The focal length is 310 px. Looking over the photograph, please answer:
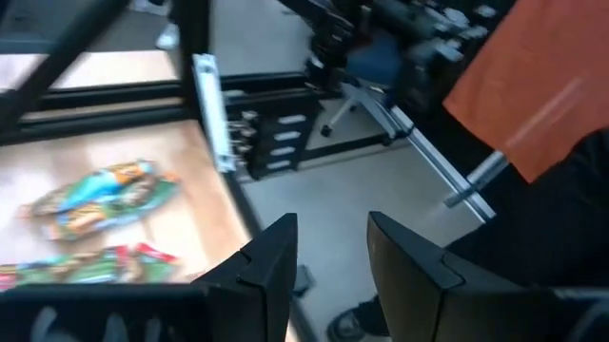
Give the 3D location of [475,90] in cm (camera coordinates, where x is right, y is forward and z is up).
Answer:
(88.7, 161.1, 44.0)

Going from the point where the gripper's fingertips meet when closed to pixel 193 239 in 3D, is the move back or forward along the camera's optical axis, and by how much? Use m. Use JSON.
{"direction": "forward", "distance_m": 0.235}

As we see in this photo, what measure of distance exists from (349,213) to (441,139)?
827mm

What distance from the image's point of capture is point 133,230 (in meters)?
0.33

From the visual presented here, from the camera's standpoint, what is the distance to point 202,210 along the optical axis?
37.1 cm

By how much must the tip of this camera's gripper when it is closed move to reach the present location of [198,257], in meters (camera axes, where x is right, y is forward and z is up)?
(-0.127, 0.222, -0.072)

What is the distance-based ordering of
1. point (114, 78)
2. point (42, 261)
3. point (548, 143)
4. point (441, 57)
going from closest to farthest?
point (42, 261) < point (441, 57) < point (114, 78) < point (548, 143)

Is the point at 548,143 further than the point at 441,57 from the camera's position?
Yes

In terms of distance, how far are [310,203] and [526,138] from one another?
3.682ft

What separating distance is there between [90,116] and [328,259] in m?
1.08

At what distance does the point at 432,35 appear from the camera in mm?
382

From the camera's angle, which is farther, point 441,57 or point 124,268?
point 441,57

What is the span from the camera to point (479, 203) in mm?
1764

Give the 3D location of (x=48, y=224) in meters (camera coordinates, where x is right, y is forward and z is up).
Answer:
(-0.261, 0.307, -0.051)

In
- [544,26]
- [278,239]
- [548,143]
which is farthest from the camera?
[548,143]

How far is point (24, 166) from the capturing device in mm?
347

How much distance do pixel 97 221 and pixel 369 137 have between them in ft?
5.59

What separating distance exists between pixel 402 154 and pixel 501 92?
60.1 centimetres

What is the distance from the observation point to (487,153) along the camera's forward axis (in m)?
1.69

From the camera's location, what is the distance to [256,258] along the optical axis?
0.07 metres

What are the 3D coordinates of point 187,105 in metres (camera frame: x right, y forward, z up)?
(-0.174, 0.448, 0.100)

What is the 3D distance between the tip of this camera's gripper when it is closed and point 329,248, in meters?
1.27

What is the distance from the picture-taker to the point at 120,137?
407 mm

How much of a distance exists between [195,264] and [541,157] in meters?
1.74

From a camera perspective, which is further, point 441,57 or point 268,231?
point 441,57

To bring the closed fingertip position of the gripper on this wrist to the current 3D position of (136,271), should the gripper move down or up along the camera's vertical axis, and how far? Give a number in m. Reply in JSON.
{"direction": "down", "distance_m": 0.073}

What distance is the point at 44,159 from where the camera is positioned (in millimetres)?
359
